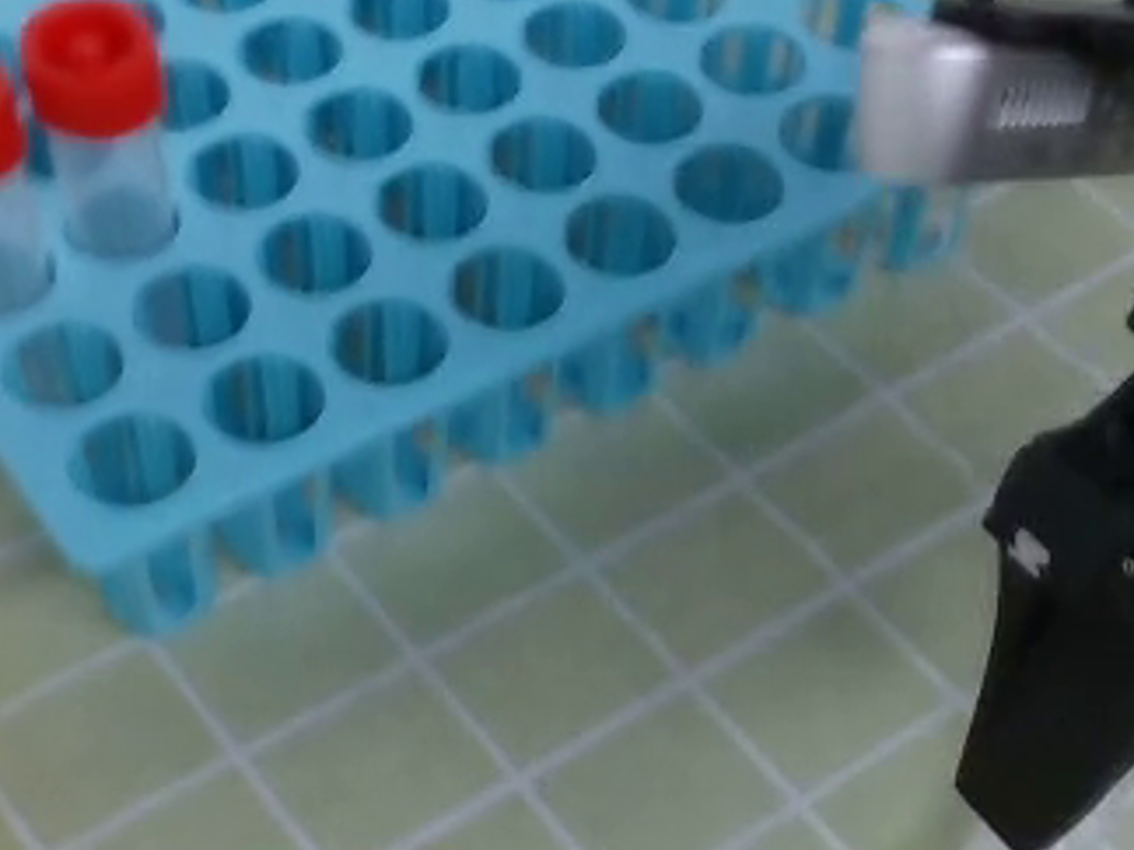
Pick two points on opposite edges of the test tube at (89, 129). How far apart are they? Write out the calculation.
True size ~ 2.4 cm
Endpoints: (50, 137), (160, 115)
Size in the image = sqrt((160 - 50)**2 + (137 - 115)**2) = 112 px
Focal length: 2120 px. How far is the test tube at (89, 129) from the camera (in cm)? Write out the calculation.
Depth = focal length * true size / size in the image = 2120 * 2.4 / 112 = 45.4 cm
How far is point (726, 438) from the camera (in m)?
0.542
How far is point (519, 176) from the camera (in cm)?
53.9
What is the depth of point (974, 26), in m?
0.395
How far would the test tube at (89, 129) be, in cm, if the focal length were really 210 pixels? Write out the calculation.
Depth = focal length * true size / size in the image = 210 * 2.4 / 112 = 4.5 cm
